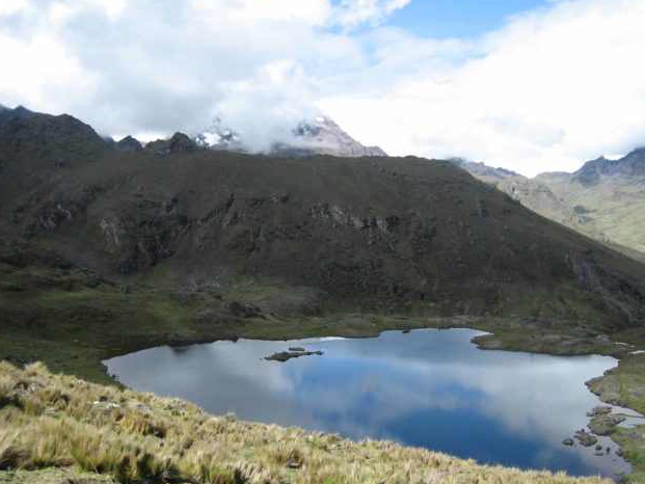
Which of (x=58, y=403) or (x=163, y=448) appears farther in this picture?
(x=58, y=403)

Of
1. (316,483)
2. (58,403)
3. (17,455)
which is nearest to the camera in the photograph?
(17,455)

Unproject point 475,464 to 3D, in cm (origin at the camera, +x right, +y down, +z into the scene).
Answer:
(697, 1019, 2188)

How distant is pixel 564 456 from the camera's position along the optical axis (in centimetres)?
6307

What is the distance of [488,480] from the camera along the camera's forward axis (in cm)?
1670

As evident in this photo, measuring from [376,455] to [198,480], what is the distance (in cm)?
1119

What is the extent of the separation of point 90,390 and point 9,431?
1112cm

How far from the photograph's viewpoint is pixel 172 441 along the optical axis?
1255 cm

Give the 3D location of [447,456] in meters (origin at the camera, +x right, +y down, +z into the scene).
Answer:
(5.82, 10.03, 22.35)

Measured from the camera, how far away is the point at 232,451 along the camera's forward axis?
14.0m

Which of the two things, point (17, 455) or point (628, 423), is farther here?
point (628, 423)

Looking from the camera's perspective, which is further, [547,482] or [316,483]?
[547,482]

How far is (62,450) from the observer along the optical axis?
888 centimetres

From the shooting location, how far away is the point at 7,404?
41.8 feet

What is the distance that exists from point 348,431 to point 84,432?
6057 cm

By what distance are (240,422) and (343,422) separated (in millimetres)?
50221

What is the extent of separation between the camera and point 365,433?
65641mm

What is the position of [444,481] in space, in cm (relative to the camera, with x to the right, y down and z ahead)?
(335, 660, 1319)

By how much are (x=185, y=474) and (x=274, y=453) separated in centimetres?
496

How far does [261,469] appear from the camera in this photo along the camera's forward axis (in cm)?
1088

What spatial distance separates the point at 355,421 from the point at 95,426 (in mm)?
63793

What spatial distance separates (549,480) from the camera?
16773 mm

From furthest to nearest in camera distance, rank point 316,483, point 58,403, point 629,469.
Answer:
point 629,469, point 58,403, point 316,483
